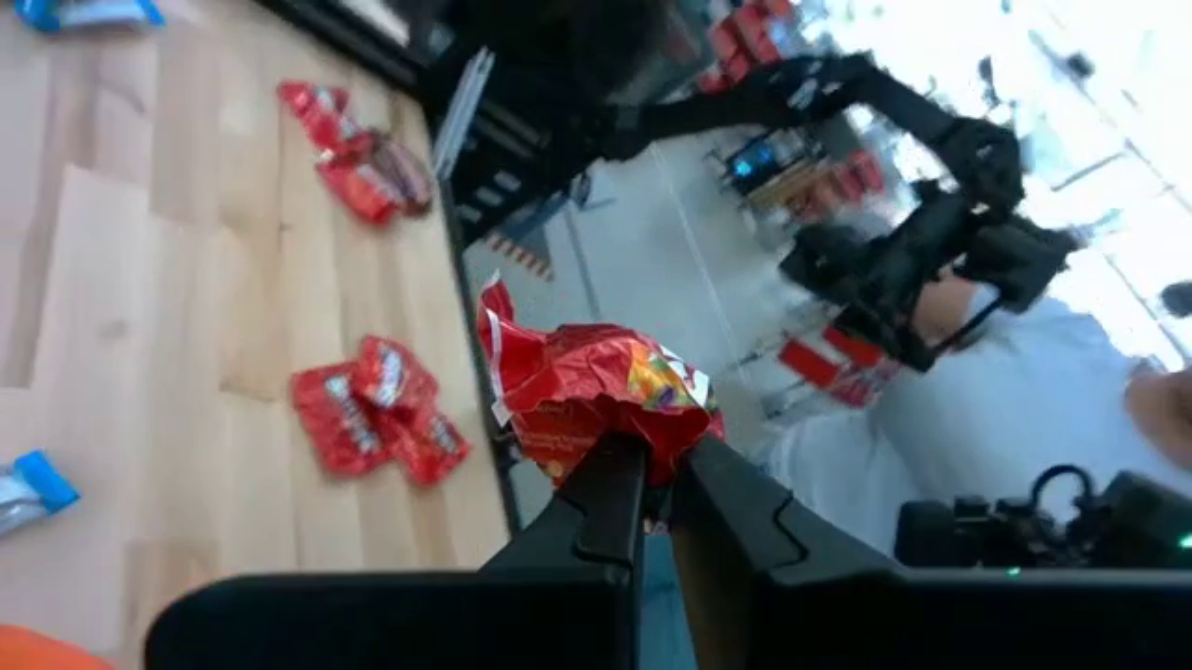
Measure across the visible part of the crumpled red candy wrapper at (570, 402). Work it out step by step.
Actual size ≈ 3.9 cm
Edge pixels: (496, 391), (709, 424)
Size in the image = √((709 − 496)² + (424 − 391)²) = 216 px
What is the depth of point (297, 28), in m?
0.610
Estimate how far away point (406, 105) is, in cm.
70.9
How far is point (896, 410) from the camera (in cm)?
59.6
